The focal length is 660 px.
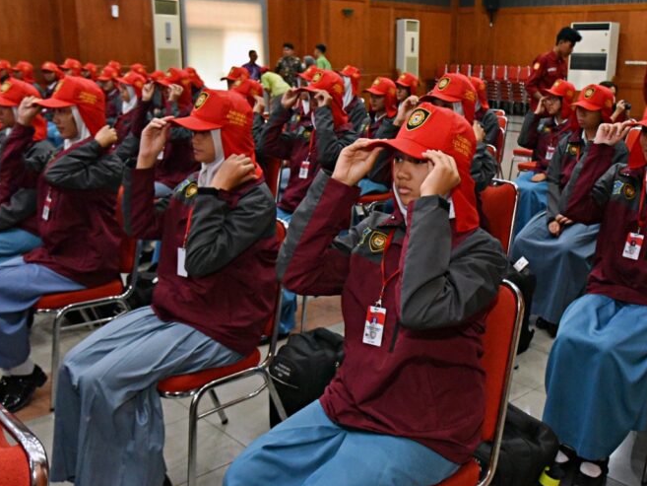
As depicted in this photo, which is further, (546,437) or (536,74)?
(536,74)

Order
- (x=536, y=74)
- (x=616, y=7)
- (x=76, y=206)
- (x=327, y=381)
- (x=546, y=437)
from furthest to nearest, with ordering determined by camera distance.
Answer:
(x=616, y=7) → (x=536, y=74) → (x=76, y=206) → (x=327, y=381) → (x=546, y=437)

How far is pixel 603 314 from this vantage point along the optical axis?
261cm

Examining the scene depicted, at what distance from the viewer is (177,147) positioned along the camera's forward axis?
5178mm

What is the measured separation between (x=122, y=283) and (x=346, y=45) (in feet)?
39.2

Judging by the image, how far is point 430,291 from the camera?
160cm

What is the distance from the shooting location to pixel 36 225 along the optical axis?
374 cm

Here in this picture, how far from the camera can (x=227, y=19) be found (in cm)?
1340

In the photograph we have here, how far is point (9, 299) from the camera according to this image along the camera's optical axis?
10.2ft

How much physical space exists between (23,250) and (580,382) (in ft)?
9.51

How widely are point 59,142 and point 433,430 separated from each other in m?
5.36

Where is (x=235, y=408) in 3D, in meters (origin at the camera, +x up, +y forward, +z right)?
(-0.78, 3.21, -0.41)

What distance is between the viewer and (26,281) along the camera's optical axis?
313 centimetres

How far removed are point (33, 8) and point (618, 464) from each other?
1214 centimetres

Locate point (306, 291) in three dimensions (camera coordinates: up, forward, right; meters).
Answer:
(-0.15, 2.02, -0.05)

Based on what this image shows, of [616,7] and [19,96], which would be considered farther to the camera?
[616,7]

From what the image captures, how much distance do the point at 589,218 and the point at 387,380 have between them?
1.65 metres

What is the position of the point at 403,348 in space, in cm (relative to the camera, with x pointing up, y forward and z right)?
(-27, 167, 20)

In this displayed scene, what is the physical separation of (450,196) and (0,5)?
39.3 feet

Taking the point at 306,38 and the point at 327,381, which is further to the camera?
the point at 306,38

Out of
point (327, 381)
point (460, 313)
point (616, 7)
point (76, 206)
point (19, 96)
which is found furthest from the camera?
point (616, 7)

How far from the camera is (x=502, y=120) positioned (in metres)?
5.62

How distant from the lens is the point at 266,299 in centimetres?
255
